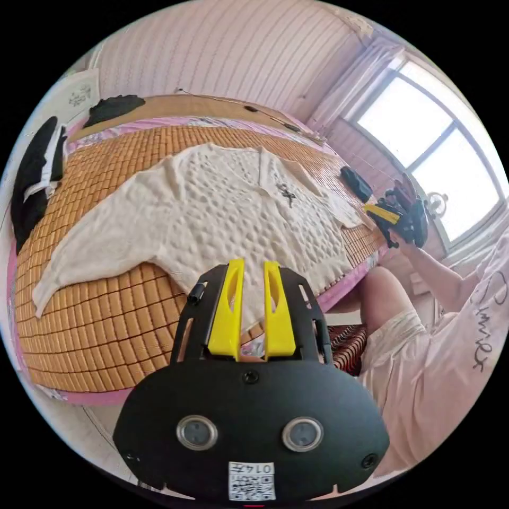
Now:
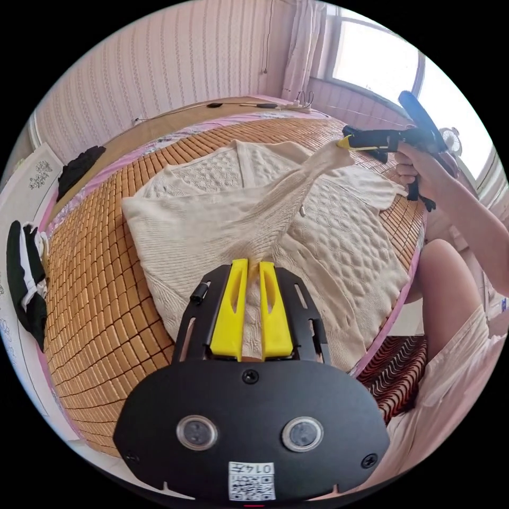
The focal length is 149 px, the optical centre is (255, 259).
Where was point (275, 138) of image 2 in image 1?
[288, 156]
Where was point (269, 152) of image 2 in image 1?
[281, 164]
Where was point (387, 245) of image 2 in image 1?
[340, 245]
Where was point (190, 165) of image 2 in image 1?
[225, 149]
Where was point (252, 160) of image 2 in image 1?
[269, 165]
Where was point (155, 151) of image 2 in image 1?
[197, 126]
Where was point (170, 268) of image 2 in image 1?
[205, 202]
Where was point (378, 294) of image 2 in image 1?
[326, 266]
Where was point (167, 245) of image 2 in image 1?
[205, 190]
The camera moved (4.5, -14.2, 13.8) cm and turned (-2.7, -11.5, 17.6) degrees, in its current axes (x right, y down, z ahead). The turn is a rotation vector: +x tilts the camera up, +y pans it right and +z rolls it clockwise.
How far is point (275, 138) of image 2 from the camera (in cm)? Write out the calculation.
In image 1: (288, 156)
Lens distortion: too large to triangulate
Depth: about 49.6 cm
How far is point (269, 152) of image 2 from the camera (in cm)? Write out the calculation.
In image 1: (281, 164)
Lens distortion: too large to triangulate
Depth: about 42.1 cm
